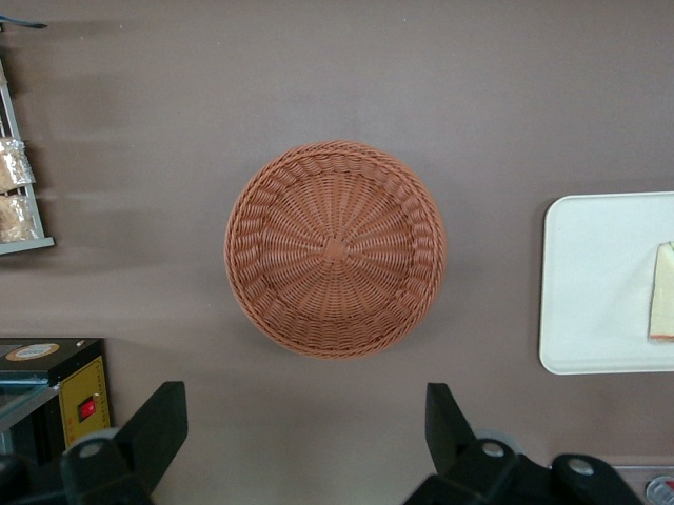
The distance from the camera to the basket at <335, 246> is 582 millimetres.
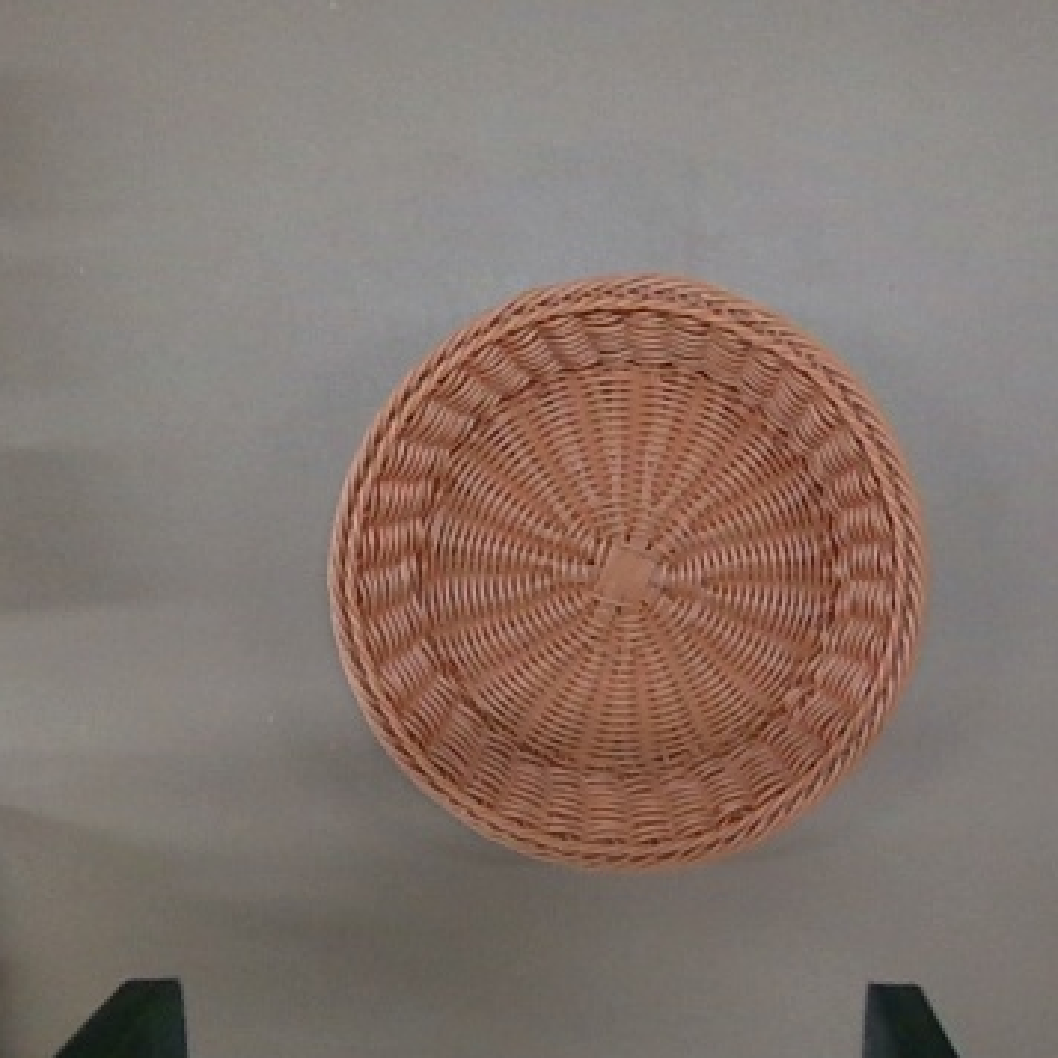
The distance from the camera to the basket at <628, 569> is 609 millimetres.
